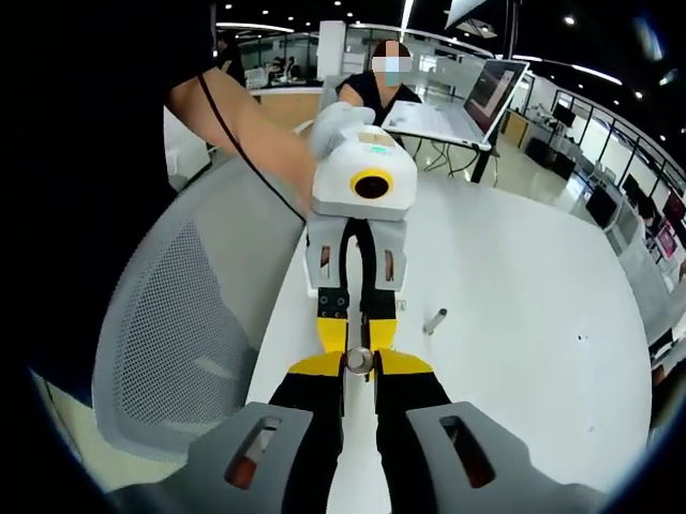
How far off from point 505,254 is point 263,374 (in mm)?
485

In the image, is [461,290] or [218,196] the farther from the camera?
[461,290]

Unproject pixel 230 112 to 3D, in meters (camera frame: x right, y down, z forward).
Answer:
(-0.142, -0.165, 0.201)

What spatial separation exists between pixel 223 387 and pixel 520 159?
485.6 cm

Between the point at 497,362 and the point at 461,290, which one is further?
the point at 461,290

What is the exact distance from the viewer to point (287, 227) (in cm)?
38.3

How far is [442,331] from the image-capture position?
290mm

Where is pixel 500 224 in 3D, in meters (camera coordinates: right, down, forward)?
(0.360, -0.071, 0.467)

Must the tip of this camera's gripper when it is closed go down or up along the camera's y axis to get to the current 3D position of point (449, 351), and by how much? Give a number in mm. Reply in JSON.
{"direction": "down", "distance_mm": 73}

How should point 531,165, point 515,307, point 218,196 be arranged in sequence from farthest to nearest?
point 531,165
point 515,307
point 218,196

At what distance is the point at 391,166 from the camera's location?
12.1 centimetres

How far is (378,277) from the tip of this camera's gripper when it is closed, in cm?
6.5

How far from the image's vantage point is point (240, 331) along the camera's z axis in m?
0.268

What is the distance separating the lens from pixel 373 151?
12.1 cm

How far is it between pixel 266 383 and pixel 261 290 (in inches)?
5.43

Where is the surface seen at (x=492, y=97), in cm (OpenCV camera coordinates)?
(35.4, -39.3, 39.0)

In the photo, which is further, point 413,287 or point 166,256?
point 413,287

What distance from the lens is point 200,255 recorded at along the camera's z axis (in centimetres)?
22.9

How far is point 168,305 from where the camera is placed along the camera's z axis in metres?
0.181

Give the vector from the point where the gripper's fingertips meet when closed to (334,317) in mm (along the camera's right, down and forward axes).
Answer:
(-16, -16, 34)

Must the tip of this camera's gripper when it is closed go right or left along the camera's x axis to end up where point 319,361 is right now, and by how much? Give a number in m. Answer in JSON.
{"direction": "left", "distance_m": 0.019}

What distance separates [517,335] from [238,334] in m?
0.423

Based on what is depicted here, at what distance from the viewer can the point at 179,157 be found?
131.8 cm

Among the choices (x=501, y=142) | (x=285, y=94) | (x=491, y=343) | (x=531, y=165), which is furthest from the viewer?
(x=501, y=142)

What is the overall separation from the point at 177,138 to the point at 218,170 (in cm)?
175.3

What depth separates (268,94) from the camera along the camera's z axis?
1.616m

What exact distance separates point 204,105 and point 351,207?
23.7cm
